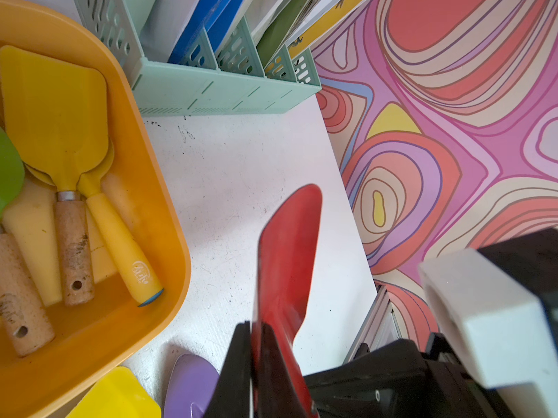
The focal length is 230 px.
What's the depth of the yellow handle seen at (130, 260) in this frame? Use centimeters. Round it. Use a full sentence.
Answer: Relative to the camera, the yellow handle seen at (130, 260) sits at a depth of 20 cm.
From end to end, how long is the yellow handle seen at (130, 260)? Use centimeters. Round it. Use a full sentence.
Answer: The overall length of the yellow handle seen at (130, 260) works out to 10 cm.
